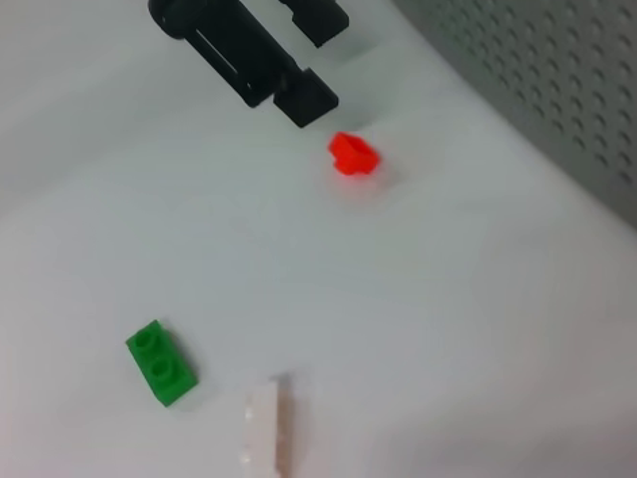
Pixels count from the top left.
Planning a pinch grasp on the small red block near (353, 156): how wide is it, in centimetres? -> 2.2 cm
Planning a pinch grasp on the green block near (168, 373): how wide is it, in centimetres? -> 1.6 cm
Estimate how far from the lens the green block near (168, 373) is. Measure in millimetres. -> 318 mm
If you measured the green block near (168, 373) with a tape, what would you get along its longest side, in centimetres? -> 3.2 cm
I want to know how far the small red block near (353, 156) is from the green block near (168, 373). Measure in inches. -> 4.6 in
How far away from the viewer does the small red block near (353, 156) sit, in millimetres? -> 349 mm
